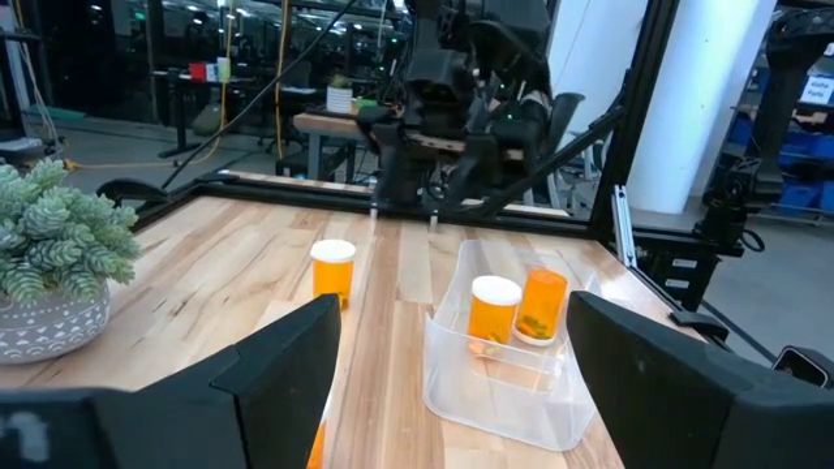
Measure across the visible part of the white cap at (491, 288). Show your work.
Physical span ≈ 4.5 cm
Endpoints: (472, 284), (520, 296)
Span in pixels = √((520 − 472)² + (296 − 284)²) = 49 px
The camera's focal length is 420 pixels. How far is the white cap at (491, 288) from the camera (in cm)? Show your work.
Depth = focal length × physical span / span in pixels = 420 × 4.5 / 49 = 38.6 cm
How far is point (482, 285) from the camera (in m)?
0.396
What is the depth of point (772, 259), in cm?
326.0
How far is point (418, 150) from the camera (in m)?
0.429
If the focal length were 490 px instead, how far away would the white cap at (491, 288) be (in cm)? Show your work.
Depth = focal length × physical span / span in pixels = 490 × 4.5 / 49 = 45.0 cm
